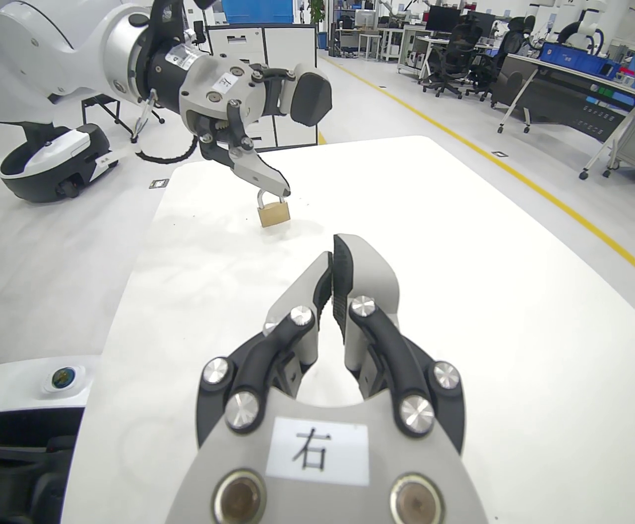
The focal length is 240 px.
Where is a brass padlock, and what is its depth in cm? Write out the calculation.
Location: (274, 213)
Edge pixels: (258, 209), (287, 202)
Size in pixels = sqrt((287 - 258)^2 + (209 - 202)^2) = 30 px
Physical size ≈ 4.4 cm
Depth = focal length * physical size / size in pixels = 240 * 4.4 / 30 = 35.2 cm
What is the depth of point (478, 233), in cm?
34.2
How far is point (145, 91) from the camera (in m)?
0.191
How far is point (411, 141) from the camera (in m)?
0.571
